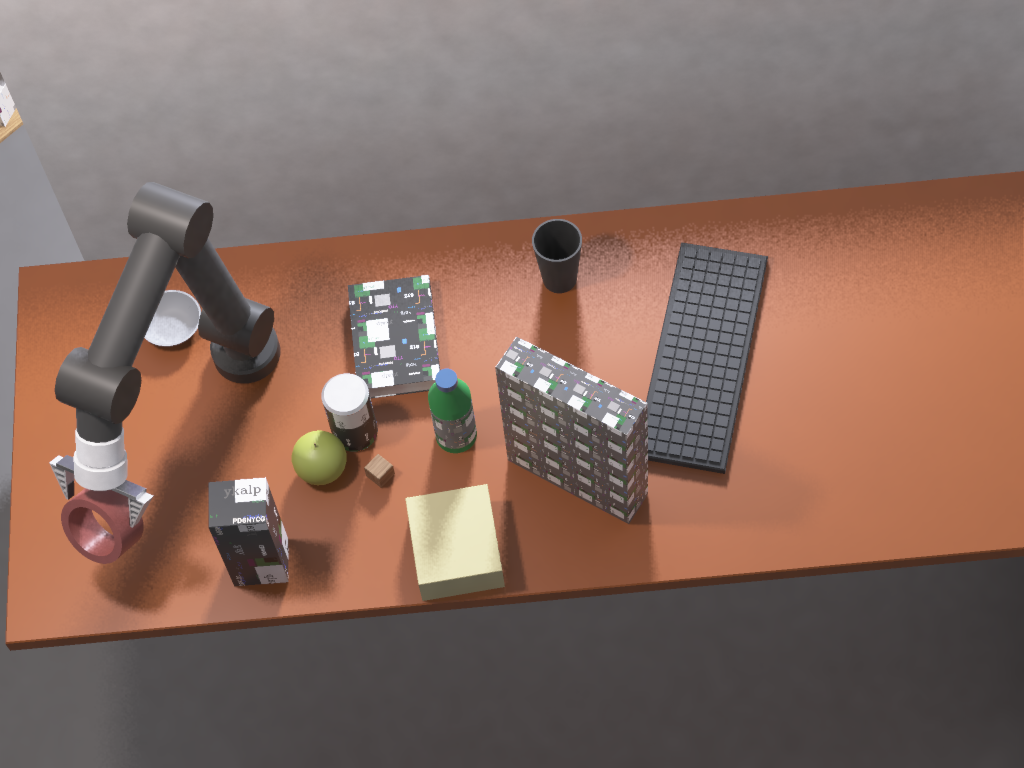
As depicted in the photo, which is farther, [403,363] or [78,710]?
[78,710]

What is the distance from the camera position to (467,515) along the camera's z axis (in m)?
2.98

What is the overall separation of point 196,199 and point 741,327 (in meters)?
0.84

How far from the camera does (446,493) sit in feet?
9.83

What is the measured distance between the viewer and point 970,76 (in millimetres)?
3529

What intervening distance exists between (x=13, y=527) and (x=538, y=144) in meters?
1.10

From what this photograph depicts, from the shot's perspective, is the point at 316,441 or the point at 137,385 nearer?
the point at 137,385

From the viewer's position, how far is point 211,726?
3.91 metres

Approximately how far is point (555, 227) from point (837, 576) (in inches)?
45.09

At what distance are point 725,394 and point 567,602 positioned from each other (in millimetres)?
996

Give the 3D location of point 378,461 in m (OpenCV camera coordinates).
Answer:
(-0.188, 0.109, 3.059)

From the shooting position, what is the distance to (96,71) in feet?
10.96

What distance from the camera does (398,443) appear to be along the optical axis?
310.3 cm

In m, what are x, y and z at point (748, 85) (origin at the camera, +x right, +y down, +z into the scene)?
(0.382, -0.482, 3.504)

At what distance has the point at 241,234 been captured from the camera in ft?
12.40

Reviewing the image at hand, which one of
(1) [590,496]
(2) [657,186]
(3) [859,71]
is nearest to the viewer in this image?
(1) [590,496]

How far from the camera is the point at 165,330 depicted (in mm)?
3208

